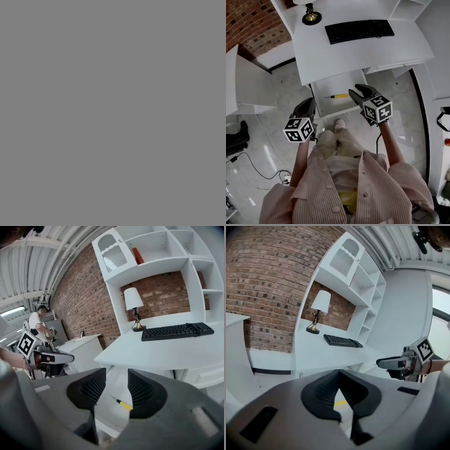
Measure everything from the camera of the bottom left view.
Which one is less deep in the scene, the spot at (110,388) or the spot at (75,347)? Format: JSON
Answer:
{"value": "spot at (110,388)"}
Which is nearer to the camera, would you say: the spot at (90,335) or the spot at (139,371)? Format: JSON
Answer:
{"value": "spot at (139,371)"}
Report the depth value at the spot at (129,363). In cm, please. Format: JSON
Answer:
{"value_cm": 22.8}
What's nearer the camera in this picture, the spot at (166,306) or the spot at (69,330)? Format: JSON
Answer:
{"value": "spot at (166,306)"}
